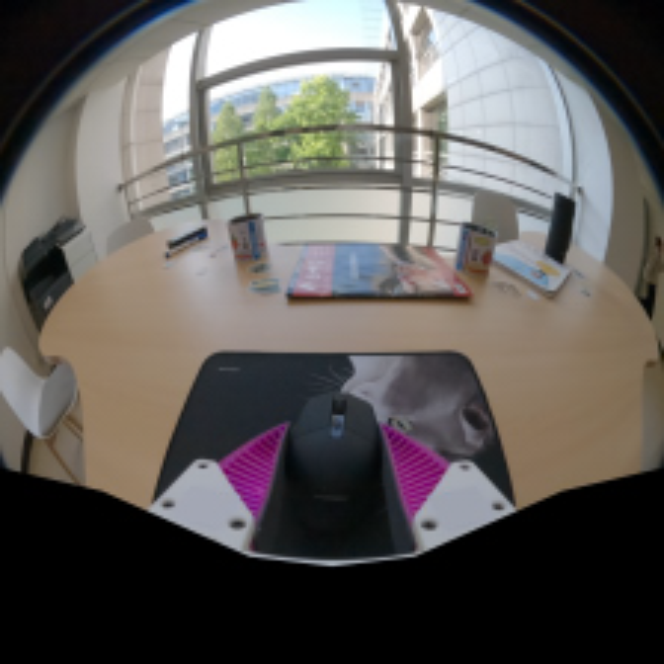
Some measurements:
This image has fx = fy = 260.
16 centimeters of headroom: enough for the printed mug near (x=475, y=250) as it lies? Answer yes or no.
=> Yes.
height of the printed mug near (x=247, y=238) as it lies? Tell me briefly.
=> Its top is 8.2 centimeters up.
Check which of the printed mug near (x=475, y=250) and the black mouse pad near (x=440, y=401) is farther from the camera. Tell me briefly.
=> The printed mug is further.
